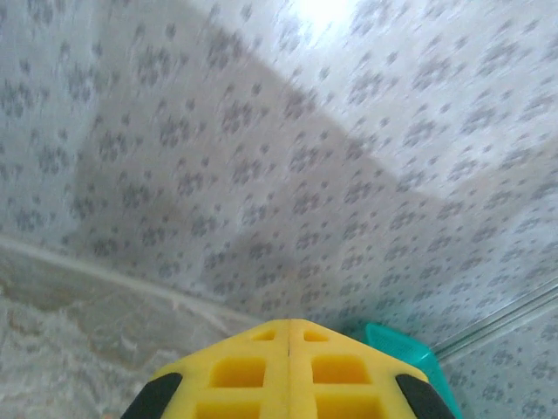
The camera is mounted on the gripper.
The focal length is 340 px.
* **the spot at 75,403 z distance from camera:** 17.2 inches
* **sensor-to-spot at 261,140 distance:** 18.9 inches
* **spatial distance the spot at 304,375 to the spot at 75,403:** 20.2 inches
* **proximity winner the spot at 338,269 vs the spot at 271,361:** the spot at 271,361
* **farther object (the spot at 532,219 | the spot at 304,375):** the spot at 532,219
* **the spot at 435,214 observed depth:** 24.0 inches
